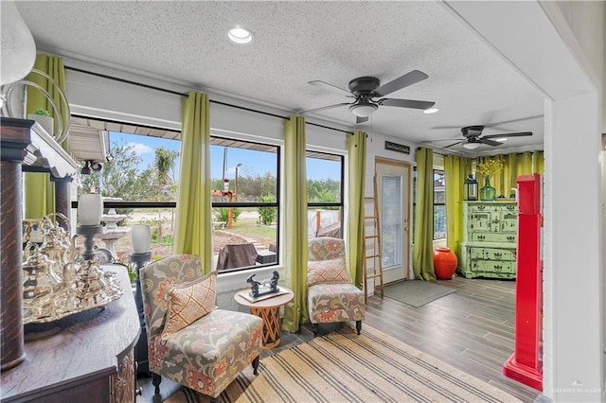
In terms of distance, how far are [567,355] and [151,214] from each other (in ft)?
11.3

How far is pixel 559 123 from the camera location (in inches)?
68.6

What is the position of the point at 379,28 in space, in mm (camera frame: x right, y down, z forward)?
(484, -1098, 1766)

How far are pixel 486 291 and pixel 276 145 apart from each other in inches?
163

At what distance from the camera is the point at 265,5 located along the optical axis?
1563 mm

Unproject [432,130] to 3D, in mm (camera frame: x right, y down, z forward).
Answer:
(1989, -1100, 4277)

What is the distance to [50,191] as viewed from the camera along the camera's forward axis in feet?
6.44

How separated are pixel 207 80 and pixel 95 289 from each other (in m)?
2.10

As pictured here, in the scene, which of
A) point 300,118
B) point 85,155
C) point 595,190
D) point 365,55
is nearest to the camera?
point 595,190

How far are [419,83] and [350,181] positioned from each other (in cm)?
169

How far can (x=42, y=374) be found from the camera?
68cm

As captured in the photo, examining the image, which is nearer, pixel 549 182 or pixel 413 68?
pixel 549 182

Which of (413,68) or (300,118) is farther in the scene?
(300,118)

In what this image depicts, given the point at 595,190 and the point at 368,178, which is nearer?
the point at 595,190

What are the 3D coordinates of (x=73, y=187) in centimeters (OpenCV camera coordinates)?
(-197, -12, 238)

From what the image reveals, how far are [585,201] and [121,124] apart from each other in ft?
11.8

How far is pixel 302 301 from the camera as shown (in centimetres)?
333

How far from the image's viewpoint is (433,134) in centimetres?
457

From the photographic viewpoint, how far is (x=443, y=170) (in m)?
5.84

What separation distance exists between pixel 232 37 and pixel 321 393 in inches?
106

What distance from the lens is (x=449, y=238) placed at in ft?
18.8

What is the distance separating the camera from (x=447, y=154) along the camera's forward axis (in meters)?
5.76

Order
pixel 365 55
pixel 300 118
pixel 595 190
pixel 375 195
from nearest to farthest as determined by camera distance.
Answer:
pixel 595 190 < pixel 365 55 < pixel 300 118 < pixel 375 195
